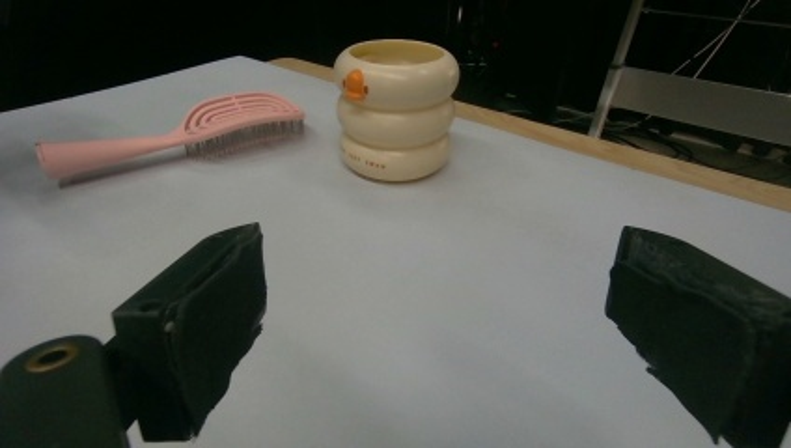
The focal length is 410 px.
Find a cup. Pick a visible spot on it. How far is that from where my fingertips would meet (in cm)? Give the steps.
Where the fingertips would meet: at (426, 247), depth ≈ 11.2 cm
Cup: at (396, 73), depth ≈ 29.6 cm
Ahead = object depth - fingertip depth = 29.6 - 11.2 = 18.4 cm
Right of the fingertips ≈ -0.8 cm
Down from the fingertips ≈ -11.6 cm
Distance = sqrt(ahead^2 + right^2 + down^2) = sqrt(18.4^2 + (-0.8)^2 + (-11.6)^2) = 21.8 cm
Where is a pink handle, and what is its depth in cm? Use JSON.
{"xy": [69, 159], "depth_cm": 32.4}
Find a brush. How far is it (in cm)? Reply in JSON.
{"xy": [234, 122], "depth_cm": 37.2}
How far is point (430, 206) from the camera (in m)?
0.33
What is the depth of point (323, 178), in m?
0.36
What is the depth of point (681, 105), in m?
1.44
